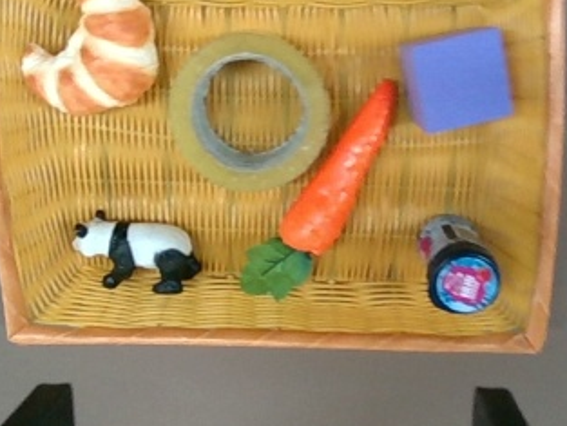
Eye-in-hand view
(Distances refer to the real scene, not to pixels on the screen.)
distance from the spot at pixel (86, 307) to the spot at pixel (486, 29) is roughly 0.354 m
The spot at pixel (138, 410) appears at a camera distance of 0.609 m.
The real-world distance between the spot at pixel (270, 100) and the spot at pixel (229, 191) is approximately 0.079 m.
Straight-line distance, the spot at pixel (138, 410) to the spot at pixel (261, 160): 0.248 m.
The range offset of the spot at pixel (86, 307) beyond the spot at pixel (486, 29) is 0.094 m.
